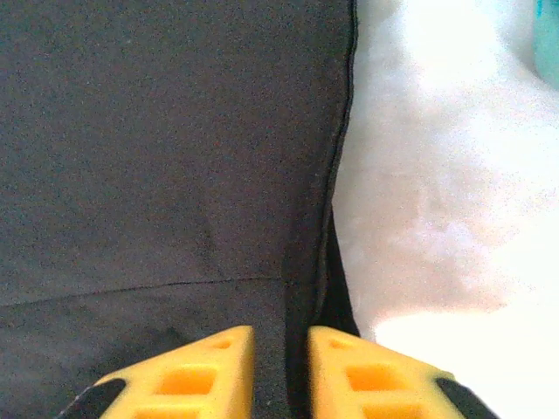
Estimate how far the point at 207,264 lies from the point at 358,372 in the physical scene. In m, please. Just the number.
0.073

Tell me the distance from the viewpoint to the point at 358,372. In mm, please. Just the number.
71

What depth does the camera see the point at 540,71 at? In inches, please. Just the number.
3.8

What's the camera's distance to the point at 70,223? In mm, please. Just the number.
150

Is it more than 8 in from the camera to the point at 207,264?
nope

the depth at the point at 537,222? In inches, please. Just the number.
4.0

